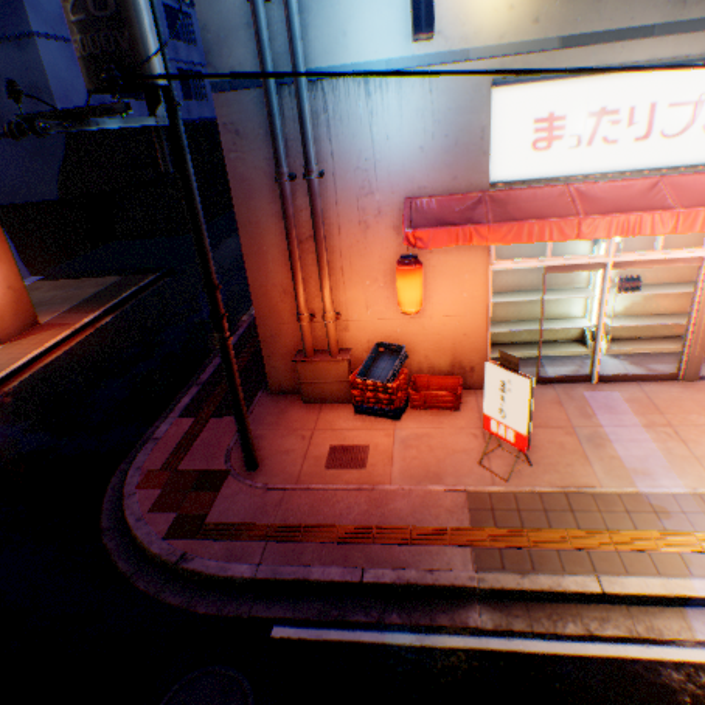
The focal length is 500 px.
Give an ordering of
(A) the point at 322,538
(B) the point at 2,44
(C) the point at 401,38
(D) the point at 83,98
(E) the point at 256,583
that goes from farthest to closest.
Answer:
(D) the point at 83,98 > (B) the point at 2,44 > (C) the point at 401,38 > (A) the point at 322,538 > (E) the point at 256,583

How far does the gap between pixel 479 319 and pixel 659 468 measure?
12.1ft

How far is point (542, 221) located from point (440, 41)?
3066mm

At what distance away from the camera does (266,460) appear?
27.7ft

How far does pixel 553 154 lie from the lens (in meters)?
8.08

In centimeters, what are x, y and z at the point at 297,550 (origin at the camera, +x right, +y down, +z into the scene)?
(-73, 264, 660)

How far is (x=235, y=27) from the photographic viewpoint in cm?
761

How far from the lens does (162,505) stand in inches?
301

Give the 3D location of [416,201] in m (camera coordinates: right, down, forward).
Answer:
(1.06, -2.48, 8.19)

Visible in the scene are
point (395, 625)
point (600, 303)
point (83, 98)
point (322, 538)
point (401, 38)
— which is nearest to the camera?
point (395, 625)

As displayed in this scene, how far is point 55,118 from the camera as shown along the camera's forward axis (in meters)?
4.27

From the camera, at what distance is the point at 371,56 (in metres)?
7.57

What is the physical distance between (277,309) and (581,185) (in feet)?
18.5

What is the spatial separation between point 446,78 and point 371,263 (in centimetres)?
310

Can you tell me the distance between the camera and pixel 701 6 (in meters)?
6.87

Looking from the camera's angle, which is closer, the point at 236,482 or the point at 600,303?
the point at 236,482

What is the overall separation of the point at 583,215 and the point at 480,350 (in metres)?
3.04

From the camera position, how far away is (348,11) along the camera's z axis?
7.36 m

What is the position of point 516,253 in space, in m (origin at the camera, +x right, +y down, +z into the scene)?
(3.44, -2.05, 10.46)

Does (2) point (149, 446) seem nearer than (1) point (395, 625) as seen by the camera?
No

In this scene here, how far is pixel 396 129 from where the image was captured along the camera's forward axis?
26.2ft

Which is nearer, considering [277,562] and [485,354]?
[277,562]

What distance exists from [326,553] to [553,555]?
284 centimetres
